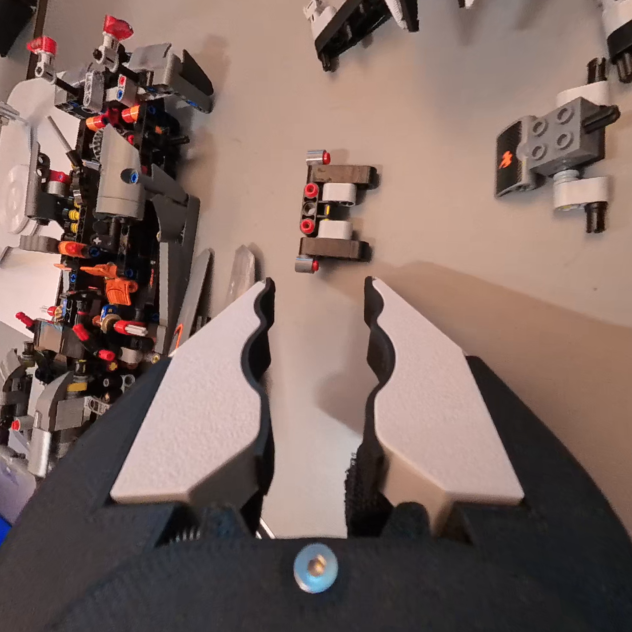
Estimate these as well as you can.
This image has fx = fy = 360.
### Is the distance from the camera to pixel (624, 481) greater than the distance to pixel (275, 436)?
No.

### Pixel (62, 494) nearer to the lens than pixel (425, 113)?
Yes.

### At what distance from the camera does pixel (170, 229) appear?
20.8cm.

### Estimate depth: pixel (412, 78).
15.6cm.

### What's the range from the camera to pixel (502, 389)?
8.3cm.

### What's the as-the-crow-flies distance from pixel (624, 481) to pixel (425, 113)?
15.3cm.

